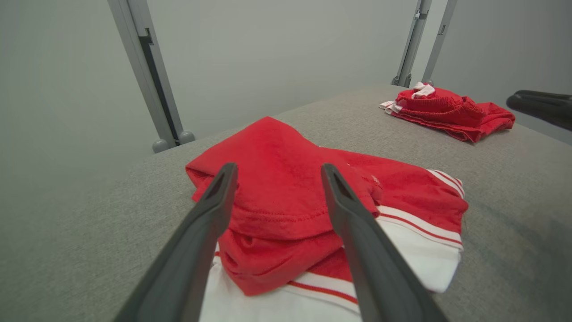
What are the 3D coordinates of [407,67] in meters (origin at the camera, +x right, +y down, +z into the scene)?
(0.575, -0.417, 1.019)

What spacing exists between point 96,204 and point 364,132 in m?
0.369

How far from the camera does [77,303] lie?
0.517 ft

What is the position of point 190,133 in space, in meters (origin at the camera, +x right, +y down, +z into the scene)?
(-0.267, -0.063, 0.618)

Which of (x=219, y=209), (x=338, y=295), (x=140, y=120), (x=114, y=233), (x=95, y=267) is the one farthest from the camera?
(x=140, y=120)

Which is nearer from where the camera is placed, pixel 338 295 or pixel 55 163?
pixel 338 295

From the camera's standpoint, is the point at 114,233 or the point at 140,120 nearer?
the point at 114,233

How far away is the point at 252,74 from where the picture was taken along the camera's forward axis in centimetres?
63.4

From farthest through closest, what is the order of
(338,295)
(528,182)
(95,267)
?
(528,182) > (95,267) > (338,295)

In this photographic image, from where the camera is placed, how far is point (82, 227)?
0.712 feet

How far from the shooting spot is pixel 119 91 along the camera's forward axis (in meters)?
0.474

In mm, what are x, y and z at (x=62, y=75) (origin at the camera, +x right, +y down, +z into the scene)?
(-432, -156, 405)

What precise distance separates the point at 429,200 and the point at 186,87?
0.563 meters

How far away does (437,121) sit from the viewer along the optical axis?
35.0 centimetres

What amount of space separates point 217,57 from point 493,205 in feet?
1.973

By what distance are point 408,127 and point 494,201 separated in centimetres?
16.1

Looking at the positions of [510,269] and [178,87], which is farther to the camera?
[178,87]

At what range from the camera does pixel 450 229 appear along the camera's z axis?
18.5 cm

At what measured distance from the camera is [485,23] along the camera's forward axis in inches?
27.85

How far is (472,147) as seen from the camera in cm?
31.8

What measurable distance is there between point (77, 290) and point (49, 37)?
1.509 feet

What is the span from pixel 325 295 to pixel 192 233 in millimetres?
121

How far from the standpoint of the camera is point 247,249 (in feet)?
0.488
